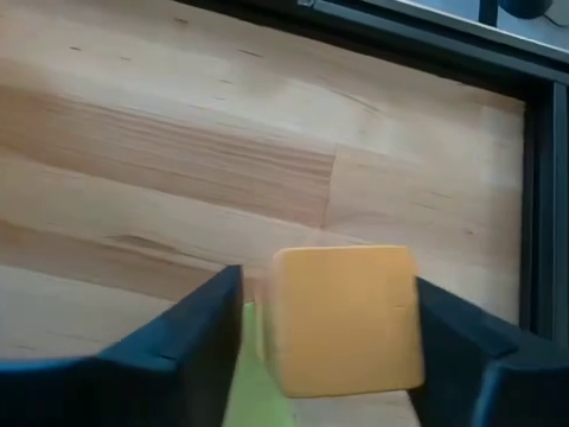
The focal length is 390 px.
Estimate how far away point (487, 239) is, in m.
0.194
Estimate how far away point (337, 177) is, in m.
0.188
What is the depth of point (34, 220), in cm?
16.0
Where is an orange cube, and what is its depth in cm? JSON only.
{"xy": [345, 317], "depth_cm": 8.1}
